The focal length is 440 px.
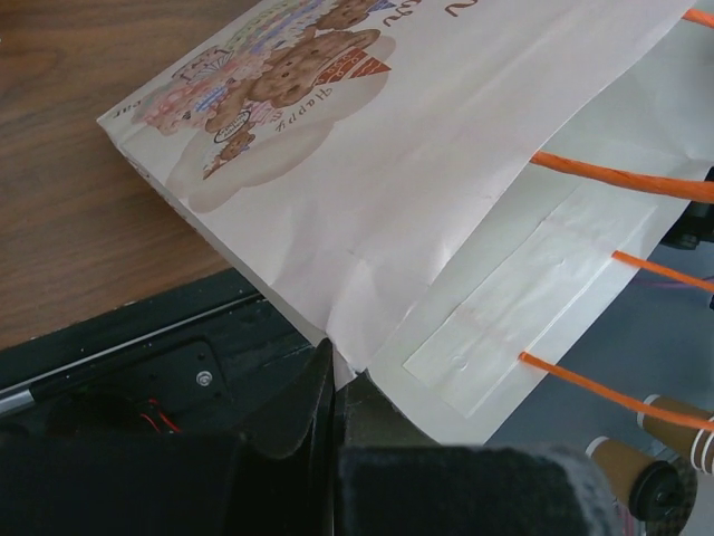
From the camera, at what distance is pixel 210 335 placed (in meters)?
0.38

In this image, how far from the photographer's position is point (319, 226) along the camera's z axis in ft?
0.47

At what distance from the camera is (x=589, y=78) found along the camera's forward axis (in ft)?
0.46

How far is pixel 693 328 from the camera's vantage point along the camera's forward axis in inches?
28.94

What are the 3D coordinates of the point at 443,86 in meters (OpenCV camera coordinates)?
(0.028, -0.066, 0.155)

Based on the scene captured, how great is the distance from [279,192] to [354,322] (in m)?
0.06

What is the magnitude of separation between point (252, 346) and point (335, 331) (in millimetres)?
300

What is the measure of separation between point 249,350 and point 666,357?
0.69 metres

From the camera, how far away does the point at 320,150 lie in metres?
0.16

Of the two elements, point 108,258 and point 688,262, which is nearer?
point 108,258

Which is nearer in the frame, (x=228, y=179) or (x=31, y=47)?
(x=228, y=179)

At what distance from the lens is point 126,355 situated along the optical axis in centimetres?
35.9

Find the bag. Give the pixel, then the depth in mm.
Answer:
[424,190], 136 mm

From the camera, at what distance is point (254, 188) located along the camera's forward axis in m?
0.16

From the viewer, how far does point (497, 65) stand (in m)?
0.15

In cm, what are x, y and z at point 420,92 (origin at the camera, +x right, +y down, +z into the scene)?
(2.0, -6.5, 15.7)

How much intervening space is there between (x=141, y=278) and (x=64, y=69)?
0.16 metres

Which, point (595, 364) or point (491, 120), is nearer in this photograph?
point (491, 120)
